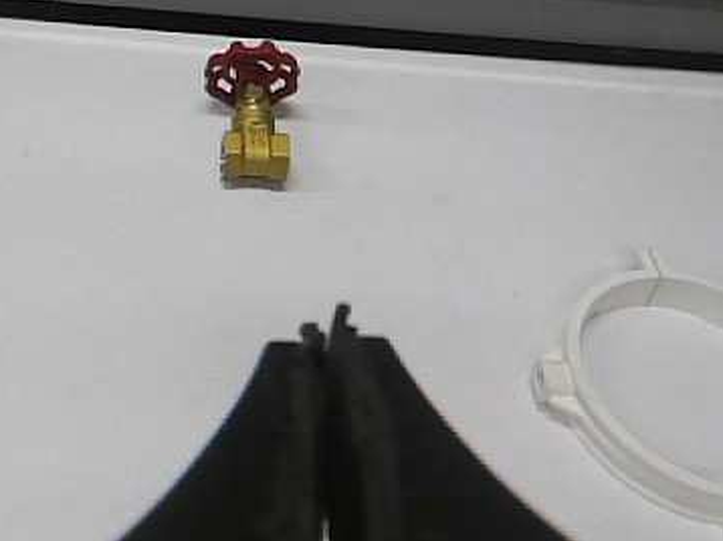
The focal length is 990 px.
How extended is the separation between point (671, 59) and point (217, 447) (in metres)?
0.622

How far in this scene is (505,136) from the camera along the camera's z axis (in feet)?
1.892

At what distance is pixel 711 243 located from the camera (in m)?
0.546

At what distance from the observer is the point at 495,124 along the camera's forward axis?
58.4cm

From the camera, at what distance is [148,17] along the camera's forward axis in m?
0.588

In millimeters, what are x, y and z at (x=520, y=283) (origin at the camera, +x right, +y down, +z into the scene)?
(79, 6, 499)

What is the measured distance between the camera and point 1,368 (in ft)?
1.342

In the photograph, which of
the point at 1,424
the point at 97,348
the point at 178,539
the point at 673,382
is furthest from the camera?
the point at 673,382

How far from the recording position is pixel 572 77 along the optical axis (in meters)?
0.631

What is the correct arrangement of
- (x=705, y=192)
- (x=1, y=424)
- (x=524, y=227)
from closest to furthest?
1. (x=1, y=424)
2. (x=524, y=227)
3. (x=705, y=192)

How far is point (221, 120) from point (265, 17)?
0.095 metres

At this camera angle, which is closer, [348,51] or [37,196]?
[37,196]

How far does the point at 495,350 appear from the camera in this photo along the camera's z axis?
0.467 m

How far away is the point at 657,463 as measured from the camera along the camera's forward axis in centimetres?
41.9

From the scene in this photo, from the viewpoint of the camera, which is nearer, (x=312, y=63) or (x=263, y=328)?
(x=263, y=328)

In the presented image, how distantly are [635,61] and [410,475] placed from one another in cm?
61.4

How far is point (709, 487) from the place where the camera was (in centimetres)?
41.5

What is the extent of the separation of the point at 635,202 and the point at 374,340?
460 mm

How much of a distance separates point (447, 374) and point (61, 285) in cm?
17.8

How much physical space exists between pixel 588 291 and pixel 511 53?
220 millimetres

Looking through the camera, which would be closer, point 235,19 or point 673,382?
point 673,382

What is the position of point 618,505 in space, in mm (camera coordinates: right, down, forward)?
(105, 95, 423)

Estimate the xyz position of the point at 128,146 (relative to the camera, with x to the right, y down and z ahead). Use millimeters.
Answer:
(-123, -65, 513)
